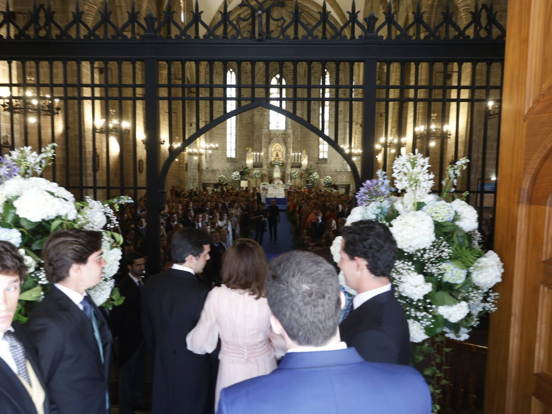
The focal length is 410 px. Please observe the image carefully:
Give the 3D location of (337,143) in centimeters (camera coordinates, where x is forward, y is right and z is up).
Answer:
(410, 60, 62)

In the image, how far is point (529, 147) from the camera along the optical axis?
2145mm

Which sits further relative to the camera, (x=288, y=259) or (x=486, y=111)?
(x=486, y=111)

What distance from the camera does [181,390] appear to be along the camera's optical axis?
2.82 m

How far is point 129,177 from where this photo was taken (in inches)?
520

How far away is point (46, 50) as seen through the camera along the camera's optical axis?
4024 millimetres

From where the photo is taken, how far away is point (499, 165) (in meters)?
2.45

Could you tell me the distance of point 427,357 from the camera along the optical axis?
2.98 meters

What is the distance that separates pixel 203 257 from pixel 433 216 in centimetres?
150

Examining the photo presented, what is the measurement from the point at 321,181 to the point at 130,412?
25.3m

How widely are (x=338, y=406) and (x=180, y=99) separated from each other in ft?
11.7

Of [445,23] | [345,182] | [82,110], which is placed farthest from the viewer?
[345,182]

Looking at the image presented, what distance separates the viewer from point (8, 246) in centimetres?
161

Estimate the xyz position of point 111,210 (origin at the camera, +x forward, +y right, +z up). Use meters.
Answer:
(2.66, -1.06, -0.02)

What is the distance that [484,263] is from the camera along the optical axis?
2.27 m

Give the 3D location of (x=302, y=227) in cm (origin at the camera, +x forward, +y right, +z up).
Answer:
(1182, 74, -57)

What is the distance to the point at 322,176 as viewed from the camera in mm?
28390

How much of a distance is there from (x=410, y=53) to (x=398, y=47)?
132 mm

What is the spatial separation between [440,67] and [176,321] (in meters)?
10.6

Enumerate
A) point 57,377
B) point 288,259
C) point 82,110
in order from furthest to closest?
point 82,110 > point 57,377 > point 288,259

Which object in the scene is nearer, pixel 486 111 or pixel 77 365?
pixel 77 365

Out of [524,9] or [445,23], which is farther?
[445,23]

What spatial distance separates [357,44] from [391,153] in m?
12.6
